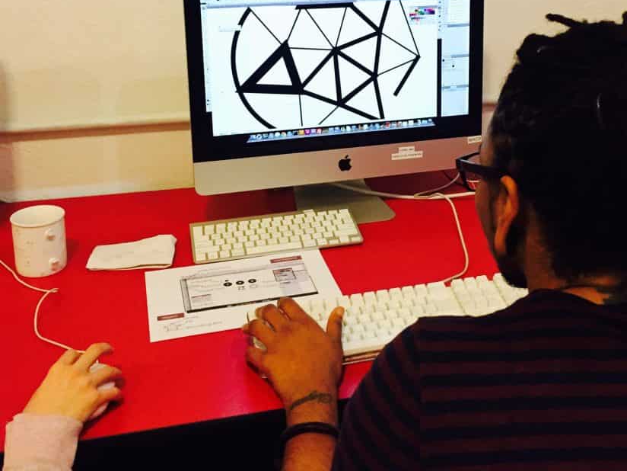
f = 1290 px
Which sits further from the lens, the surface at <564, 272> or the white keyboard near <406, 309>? Farther: the white keyboard near <406, 309>
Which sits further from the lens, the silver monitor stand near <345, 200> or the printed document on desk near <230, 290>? Farther: the silver monitor stand
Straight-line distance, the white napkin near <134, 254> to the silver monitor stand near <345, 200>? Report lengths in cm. 39.0 cm or so.
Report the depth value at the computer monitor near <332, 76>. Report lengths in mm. 2121 mm, roughly.
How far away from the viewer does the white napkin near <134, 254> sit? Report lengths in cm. Close to 203.5 cm.
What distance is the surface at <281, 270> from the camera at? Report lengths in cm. Around 198.5 cm.
